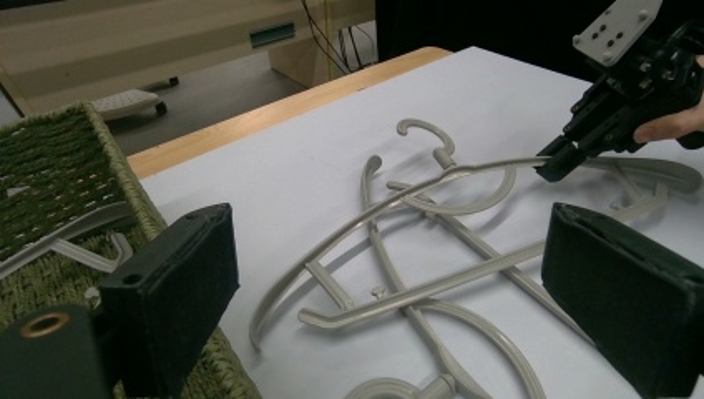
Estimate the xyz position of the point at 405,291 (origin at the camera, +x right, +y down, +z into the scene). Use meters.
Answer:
(0.040, 0.070, 0.274)

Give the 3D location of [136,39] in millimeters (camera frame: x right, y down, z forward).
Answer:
(-733, -545, 1214)

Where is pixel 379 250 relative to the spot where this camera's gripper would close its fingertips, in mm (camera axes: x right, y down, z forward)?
(13, 36, 195)

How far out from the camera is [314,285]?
0.292 meters

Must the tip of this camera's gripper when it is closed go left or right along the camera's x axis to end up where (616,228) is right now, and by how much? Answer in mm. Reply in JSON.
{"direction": "right", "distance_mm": 47}

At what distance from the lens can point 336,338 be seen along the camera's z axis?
257 millimetres

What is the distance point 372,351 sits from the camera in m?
0.249

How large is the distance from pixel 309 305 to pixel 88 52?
1.316m

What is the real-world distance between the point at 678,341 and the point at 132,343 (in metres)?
0.093

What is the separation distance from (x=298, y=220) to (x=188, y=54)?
4.206 feet

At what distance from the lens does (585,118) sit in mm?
335

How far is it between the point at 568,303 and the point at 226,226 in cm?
8.5

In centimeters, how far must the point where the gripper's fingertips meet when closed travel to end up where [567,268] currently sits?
5.1

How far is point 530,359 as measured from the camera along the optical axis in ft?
0.794

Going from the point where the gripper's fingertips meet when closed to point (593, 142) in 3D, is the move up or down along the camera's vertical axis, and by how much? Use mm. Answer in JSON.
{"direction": "up", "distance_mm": 59}

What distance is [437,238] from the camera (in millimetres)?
326

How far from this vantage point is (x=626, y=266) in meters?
0.069

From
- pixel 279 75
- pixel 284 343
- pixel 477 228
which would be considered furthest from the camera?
pixel 279 75

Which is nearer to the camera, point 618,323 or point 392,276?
point 618,323

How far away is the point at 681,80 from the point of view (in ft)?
0.880

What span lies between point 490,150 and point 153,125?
169.6 centimetres

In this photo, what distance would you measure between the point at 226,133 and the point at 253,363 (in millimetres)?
347

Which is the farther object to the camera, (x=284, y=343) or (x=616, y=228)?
(x=284, y=343)

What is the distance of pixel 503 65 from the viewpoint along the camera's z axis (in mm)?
615

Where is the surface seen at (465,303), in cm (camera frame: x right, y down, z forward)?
(8.7, 8.0, 27.6)

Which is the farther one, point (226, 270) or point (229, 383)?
point (229, 383)

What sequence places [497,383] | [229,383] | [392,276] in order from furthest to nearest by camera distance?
[392,276] > [497,383] > [229,383]
